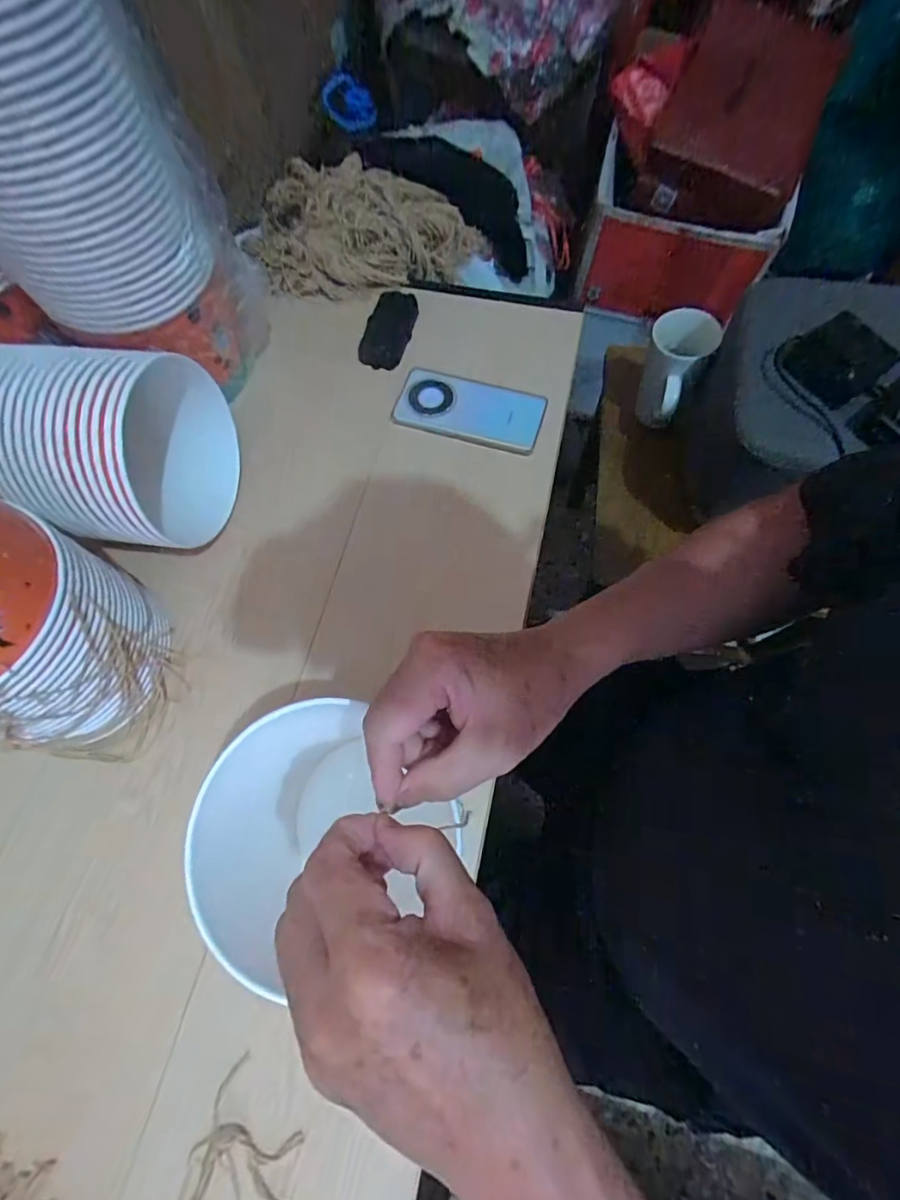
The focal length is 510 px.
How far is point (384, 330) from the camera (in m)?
0.606
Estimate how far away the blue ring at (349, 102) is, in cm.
107.5
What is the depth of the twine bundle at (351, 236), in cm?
66.0
